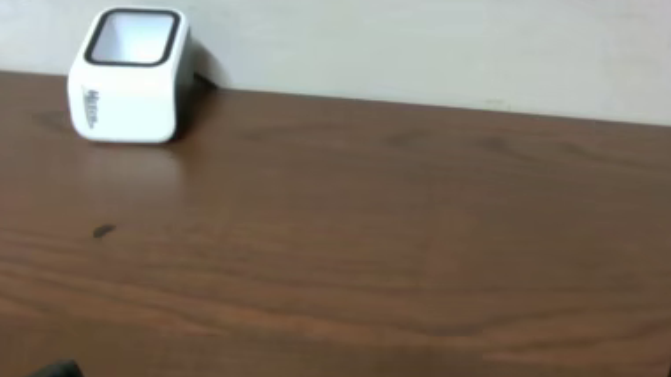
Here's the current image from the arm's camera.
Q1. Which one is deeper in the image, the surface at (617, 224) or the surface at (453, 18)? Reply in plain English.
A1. the surface at (453, 18)

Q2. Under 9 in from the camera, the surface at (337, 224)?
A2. No

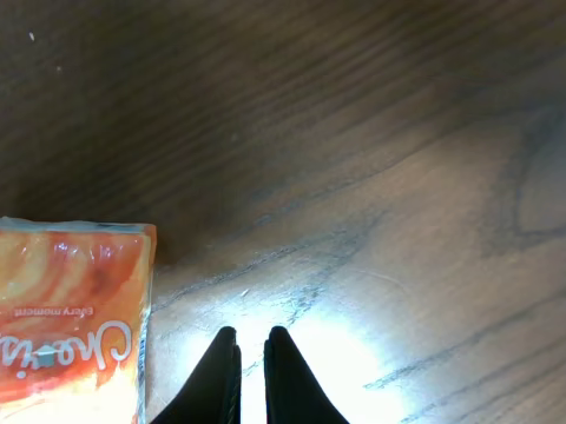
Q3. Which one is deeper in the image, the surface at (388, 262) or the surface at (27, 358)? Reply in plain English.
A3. the surface at (388, 262)

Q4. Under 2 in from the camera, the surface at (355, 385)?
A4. No

